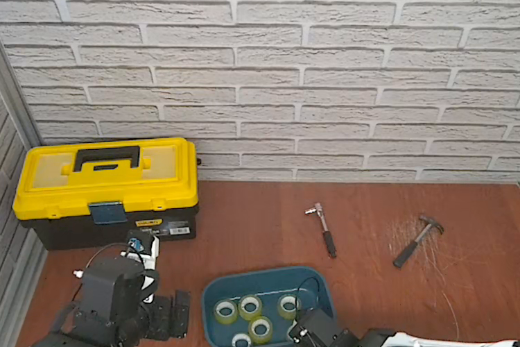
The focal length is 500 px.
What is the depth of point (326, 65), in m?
1.03
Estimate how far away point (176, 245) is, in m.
1.11
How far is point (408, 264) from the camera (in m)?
1.08
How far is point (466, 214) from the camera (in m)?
1.18
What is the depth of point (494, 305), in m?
1.02
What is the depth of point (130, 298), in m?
0.57
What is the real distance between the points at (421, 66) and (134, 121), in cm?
63.4
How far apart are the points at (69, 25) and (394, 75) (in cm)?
65.3
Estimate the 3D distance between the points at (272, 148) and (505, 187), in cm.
58.1
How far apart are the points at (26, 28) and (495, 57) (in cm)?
92.6
